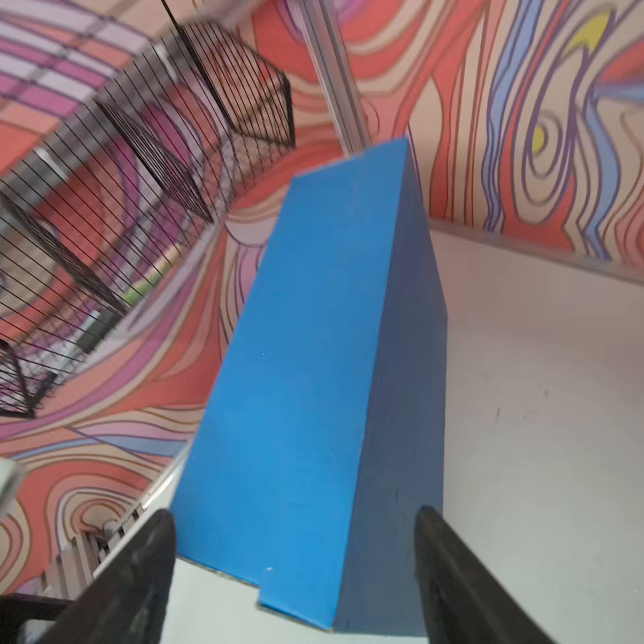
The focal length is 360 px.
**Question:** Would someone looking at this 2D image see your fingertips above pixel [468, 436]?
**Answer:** no

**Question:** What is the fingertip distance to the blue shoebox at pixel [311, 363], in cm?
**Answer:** 10.4cm

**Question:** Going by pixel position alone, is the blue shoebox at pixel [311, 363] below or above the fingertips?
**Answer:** above

